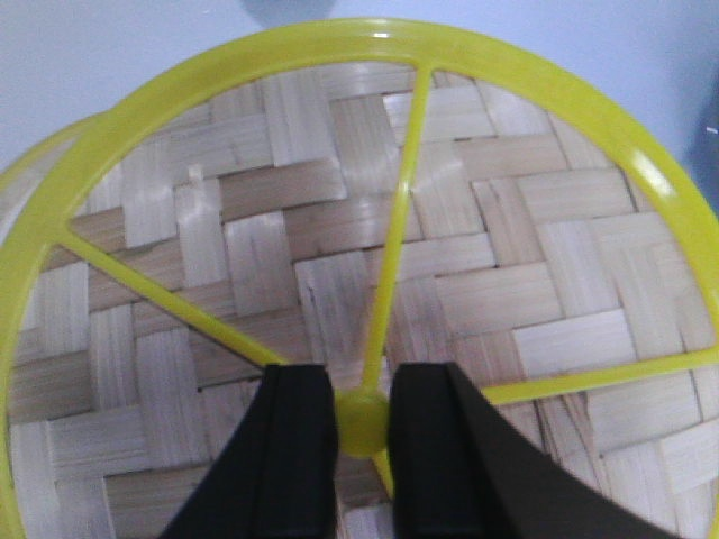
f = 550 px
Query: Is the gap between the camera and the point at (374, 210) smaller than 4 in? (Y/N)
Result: N.
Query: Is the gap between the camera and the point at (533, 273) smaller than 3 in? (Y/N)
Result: N.
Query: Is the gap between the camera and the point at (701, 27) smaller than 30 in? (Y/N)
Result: Y.
